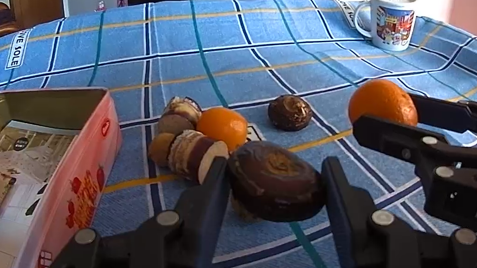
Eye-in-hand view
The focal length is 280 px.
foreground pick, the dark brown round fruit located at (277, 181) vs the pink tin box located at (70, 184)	The dark brown round fruit.
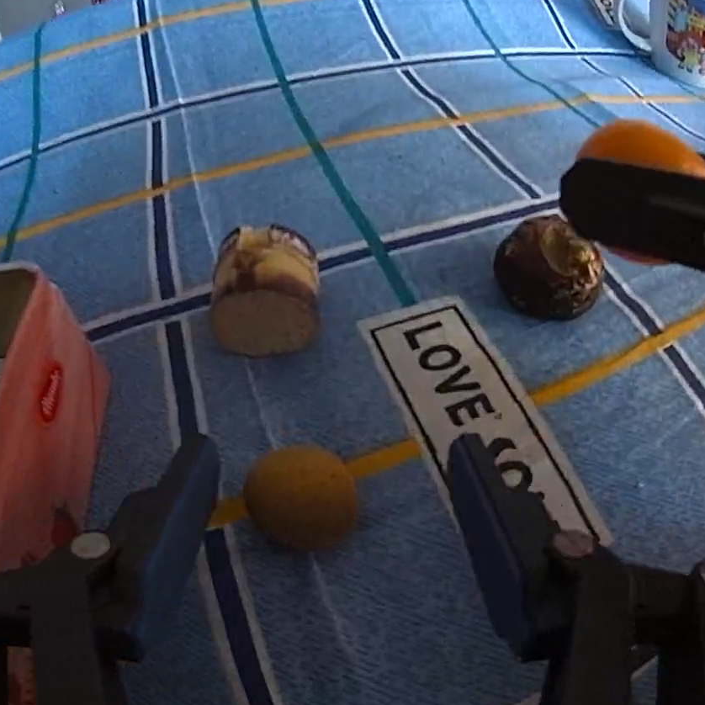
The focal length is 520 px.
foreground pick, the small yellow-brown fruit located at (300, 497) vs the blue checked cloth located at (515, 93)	The small yellow-brown fruit.
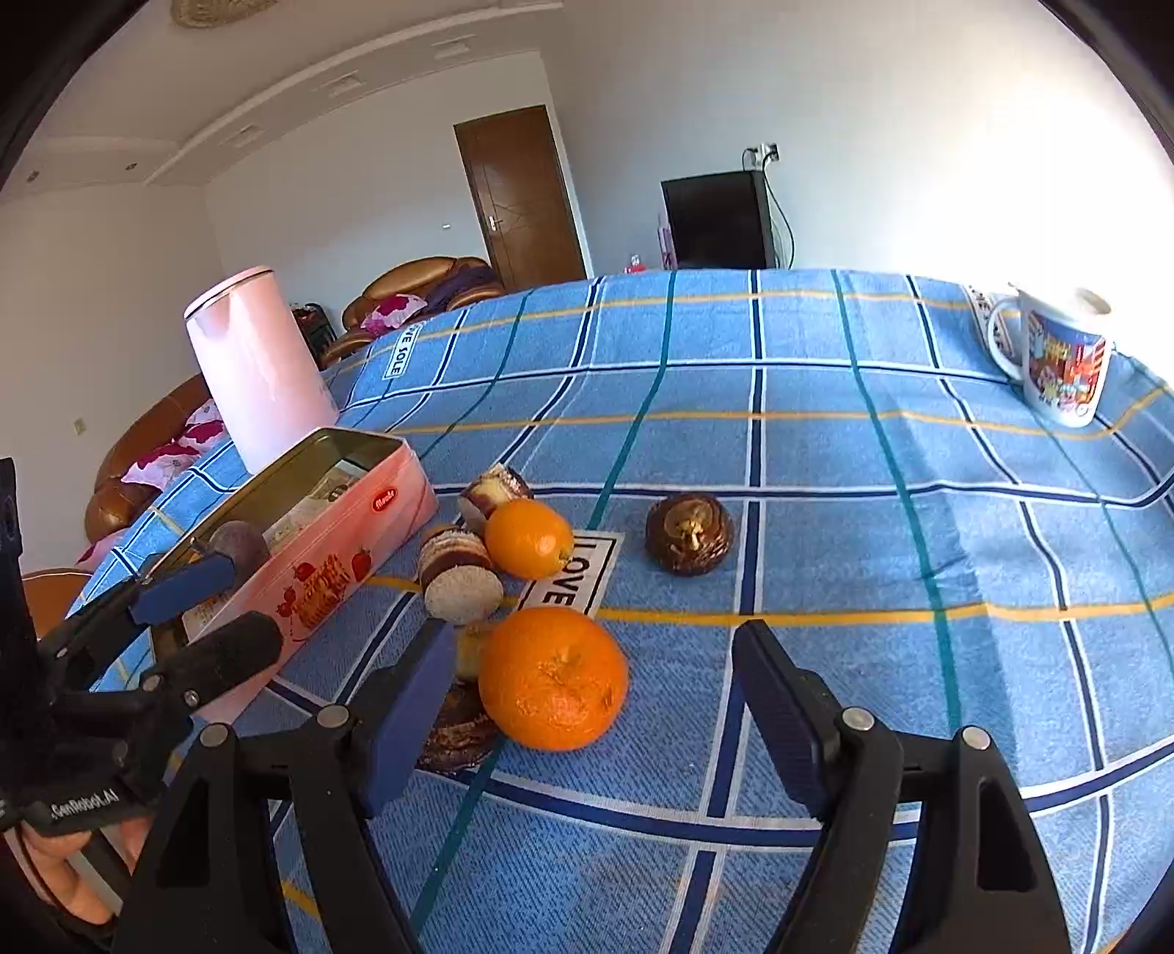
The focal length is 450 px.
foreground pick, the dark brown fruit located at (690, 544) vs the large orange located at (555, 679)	The large orange.
